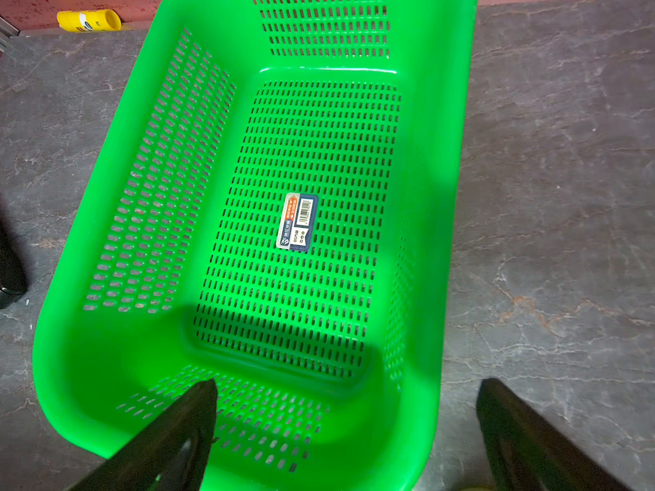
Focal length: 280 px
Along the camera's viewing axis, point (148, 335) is 25.4 cm out.
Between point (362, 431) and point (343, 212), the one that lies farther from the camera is point (343, 212).
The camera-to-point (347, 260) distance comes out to 25.8 cm.
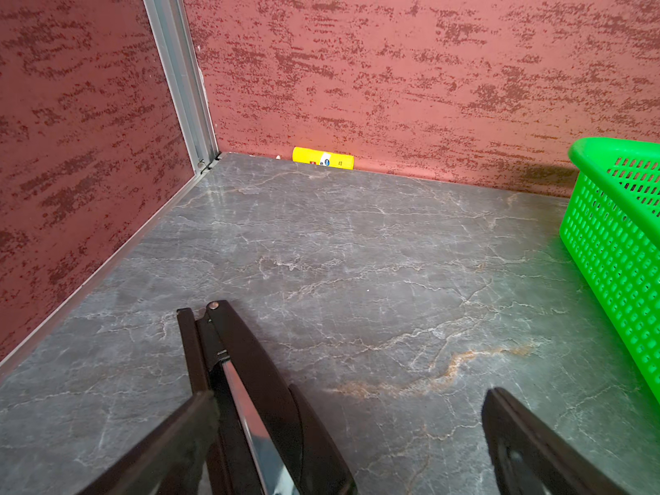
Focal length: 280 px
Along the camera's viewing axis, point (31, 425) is 18.1 cm out.
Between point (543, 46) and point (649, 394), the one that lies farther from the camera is point (543, 46).
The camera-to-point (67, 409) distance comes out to 18.7 cm.
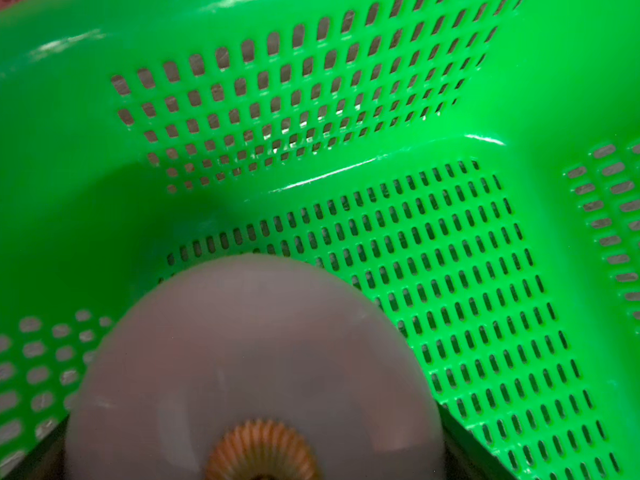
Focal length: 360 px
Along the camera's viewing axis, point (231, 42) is 9.0 cm out.
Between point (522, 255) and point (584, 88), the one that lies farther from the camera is point (522, 255).
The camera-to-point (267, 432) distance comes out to 6.3 cm.
